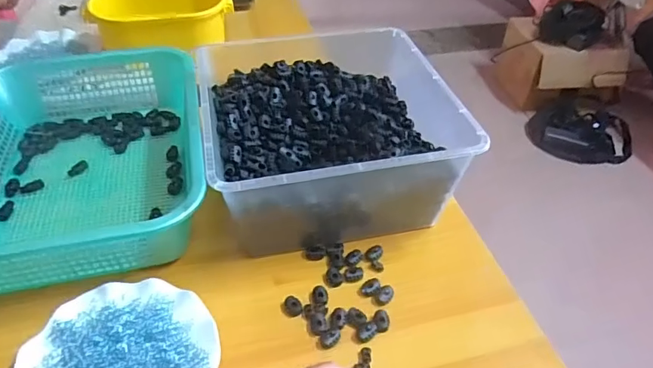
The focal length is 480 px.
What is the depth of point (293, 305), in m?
0.513
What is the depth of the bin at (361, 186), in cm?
62.4
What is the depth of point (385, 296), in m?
0.523
